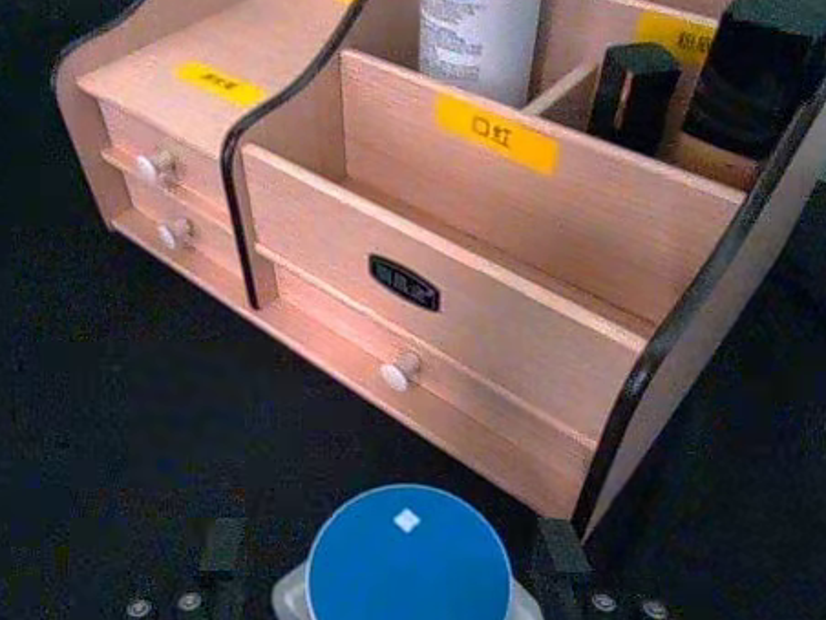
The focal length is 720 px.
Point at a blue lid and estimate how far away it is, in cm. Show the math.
Location: (408, 564)
Endpoints: (307, 584), (510, 584)
Size in pixels = 510 − 307 = 203 px
Real size ≈ 5.1 cm
Distance = focal length × real size ÷ size in pixels = 720 × 5.1 ÷ 203 = 18.1 cm
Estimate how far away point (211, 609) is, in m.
0.135
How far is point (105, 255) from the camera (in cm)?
36.3
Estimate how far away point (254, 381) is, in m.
0.304
